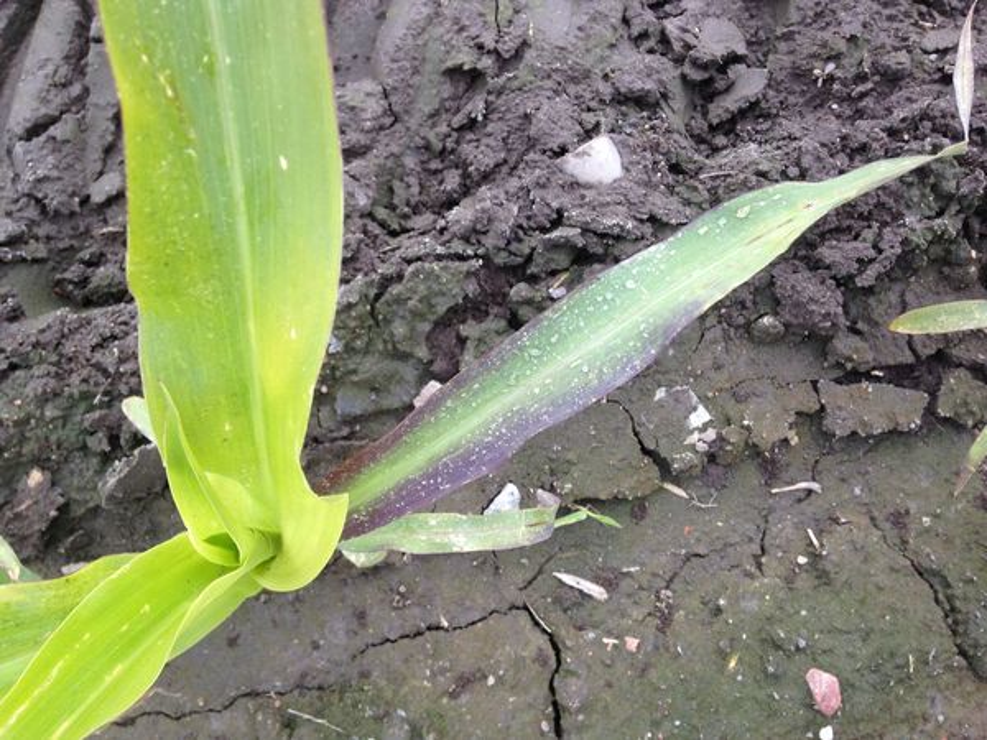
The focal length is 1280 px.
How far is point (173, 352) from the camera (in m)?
0.34
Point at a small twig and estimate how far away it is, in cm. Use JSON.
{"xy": [315, 721], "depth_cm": 40.2}
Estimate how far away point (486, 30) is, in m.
0.47
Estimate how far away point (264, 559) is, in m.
0.37
